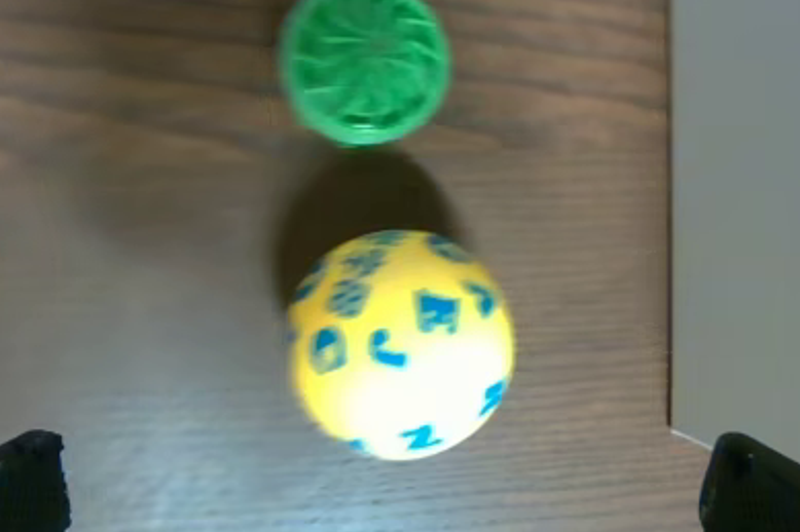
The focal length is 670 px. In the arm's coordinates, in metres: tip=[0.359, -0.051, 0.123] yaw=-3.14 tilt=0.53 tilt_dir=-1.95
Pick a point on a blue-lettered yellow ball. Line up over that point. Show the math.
Blue-lettered yellow ball: at (400, 325)
Where the gripper would land: (303, 369)
Gap right in the image ≈ 0.022 m
Gap up in the image ≈ 0.013 m
Image right, in the arm's axes = (cos(yaw), sin(yaw)) = (cos(-3.14), sin(-3.14)) = (-1.000, -0.002)
Image up, in the arm's axes = (-sin(yaw), cos(yaw)) = (0.002, -1.000)
Move = gap right × image right + gap up × image up = 0.022 × (-1.000, -0.002) + 0.013 × (0.002, -1.000) = (-0.022, -0.013) m
New position = tip + move = (0.359, -0.051) + (-0.022, -0.013) = (0.337, -0.064) m
Distance to move = √((-0.022)² + (-0.013)²) = 0.026 m
Lined up before moving (within 0.02 m)? 0.026 ≥ 0.02, so no
